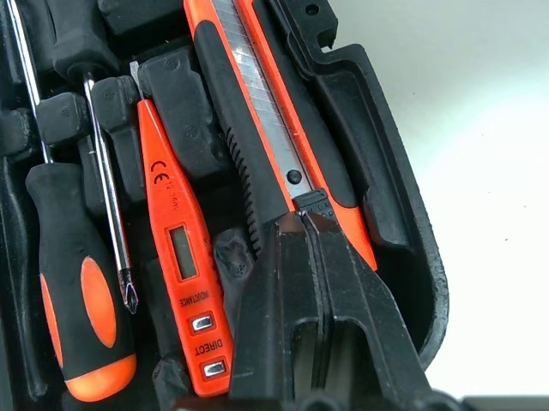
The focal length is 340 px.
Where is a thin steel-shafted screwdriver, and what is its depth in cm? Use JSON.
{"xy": [106, 201], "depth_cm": 12.0}
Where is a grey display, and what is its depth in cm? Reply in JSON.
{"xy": [184, 253], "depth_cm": 11.1}
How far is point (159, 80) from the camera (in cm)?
12.4
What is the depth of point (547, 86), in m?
0.13
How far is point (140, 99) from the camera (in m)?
0.13
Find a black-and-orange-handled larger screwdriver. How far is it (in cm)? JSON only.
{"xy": [73, 282], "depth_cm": 10.9}
